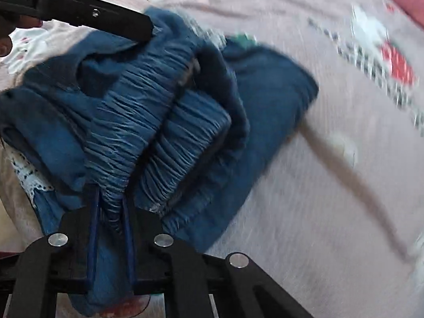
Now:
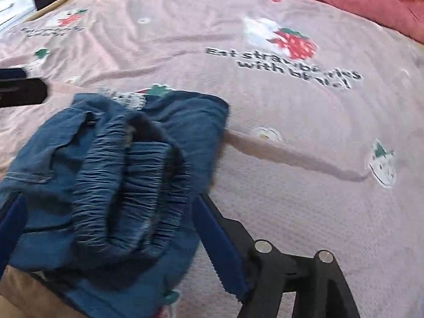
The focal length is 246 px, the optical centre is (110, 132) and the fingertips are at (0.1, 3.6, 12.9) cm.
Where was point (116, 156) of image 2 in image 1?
[162, 93]
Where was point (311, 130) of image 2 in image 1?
[388, 168]
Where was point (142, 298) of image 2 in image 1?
[119, 276]
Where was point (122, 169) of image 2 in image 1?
[164, 114]
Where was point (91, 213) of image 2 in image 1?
[110, 163]
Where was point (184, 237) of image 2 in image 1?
[205, 226]
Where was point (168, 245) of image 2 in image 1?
[178, 229]
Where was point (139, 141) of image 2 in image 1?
[196, 91]
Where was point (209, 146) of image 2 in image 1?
[279, 127]
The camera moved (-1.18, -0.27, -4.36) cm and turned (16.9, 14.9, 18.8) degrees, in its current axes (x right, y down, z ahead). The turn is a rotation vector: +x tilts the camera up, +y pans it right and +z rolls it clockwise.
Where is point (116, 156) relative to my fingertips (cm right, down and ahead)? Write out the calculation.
In image 1: (162, 93)
Lens distortion: small
Without the rotation = (162, 93) rotated by (-16.9, -14.9, -18.8) degrees = (95, 161)
Parallax in x = 95 − 116 = -21 px
Pixels from centre = 95 − 110 = -15 px
Depth = (focal length × move right − pixels from centre × move ahead) ÷ parallax = (246 × (-1.18) − (-15) × (-4.36)) ÷ (-21) = (-290.28 − 65.4) ÷ (-21) = -355.68 ÷ (-21) = 16.9 cm
Right of the camera = (x − centre x) × depth ÷ focal length = (116 − 110) × 16.9 ÷ 246 = 0.4 cm
Down from the camera = (y − centre y) × depth ÷ focal length = (156 − 132) × 16.9 ÷ 246 = 1.6 cm
Offset = (right, down, depth) − fingertips = (0.4, 1.6, 16.9) − (0.1, 3.6, 12.9) = (0.3, -2.0, 4.0) cm
Between the fingers? no
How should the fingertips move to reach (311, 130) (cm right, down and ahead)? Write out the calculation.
In image 1: (388, 168)
Lens distortion: too large to triangulate
Depth ≈ 19.3 cm
Right of the camera ≈ 21.0 cm
Down from the camera ≈ -0.2 cm
Offset = (right, down, depth) − fingertips = (21.0, -0.2, 19.3) − (0.1, 3.6, 12.9) = (20.9, -3.8, 6.4) cm
Between the fingers? no
